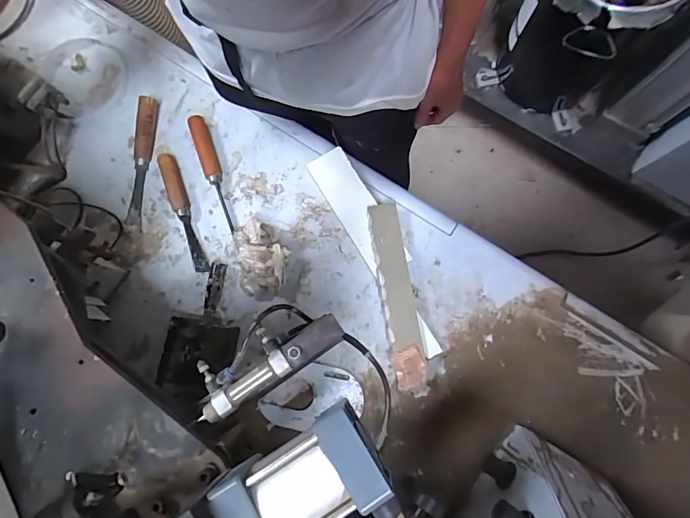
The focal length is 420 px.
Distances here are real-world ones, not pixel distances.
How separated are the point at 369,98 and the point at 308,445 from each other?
16.92 inches

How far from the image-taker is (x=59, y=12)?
84.3cm

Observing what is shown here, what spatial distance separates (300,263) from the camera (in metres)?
0.74

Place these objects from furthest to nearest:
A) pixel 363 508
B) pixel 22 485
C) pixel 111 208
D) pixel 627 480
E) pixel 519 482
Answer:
pixel 111 208
pixel 627 480
pixel 519 482
pixel 22 485
pixel 363 508

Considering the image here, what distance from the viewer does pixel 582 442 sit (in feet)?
2.19

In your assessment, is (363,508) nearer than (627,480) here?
Yes

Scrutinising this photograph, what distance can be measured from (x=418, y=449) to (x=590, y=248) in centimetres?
92.2

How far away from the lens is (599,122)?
3.762 ft

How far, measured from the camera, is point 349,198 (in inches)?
29.53

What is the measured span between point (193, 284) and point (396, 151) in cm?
43.2

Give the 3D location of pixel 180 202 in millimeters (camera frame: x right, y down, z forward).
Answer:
(-291, -100, 740)

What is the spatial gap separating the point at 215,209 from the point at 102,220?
20.7cm

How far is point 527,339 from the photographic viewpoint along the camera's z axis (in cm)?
70.9

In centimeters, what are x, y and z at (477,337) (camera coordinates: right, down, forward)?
(22.6, 13.4, 71.1)

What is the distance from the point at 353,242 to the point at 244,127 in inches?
12.08

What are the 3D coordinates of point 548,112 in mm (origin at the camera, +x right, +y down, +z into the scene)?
(578, -415, 1187)

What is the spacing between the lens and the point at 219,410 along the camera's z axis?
1.344 feet

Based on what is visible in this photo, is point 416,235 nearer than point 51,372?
No

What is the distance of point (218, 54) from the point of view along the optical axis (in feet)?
1.72

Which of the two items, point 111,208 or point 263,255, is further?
point 111,208

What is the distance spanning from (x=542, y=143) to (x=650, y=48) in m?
0.37

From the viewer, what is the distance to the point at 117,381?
0.40 meters

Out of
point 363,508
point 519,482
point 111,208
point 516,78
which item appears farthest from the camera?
point 516,78
